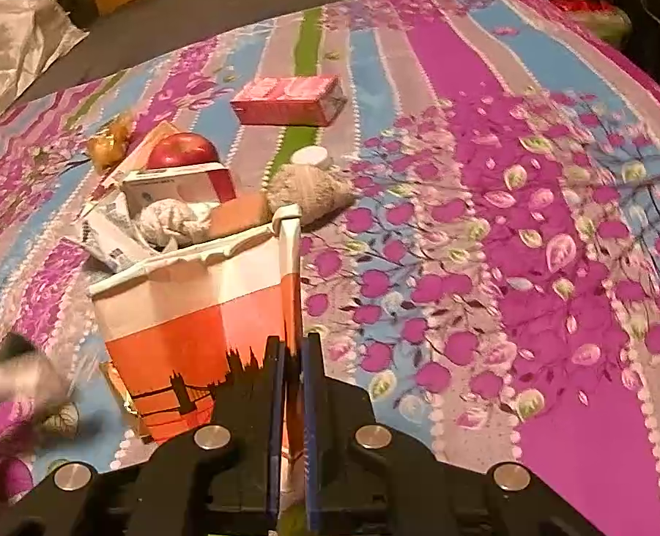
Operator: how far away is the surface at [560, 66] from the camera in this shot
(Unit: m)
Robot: The surface at [560, 66] sits about 0.436 m away.
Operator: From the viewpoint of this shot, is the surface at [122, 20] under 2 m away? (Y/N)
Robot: Y
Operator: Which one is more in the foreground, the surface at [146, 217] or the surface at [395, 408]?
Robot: The surface at [395, 408] is closer.
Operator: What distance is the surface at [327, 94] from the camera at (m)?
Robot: 0.481 m, roughly.
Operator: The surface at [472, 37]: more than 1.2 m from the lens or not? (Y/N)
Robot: N
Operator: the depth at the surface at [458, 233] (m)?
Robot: The surface at [458, 233] sits about 0.321 m away.
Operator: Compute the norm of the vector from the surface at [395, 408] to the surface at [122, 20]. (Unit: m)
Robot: ~1.634 m
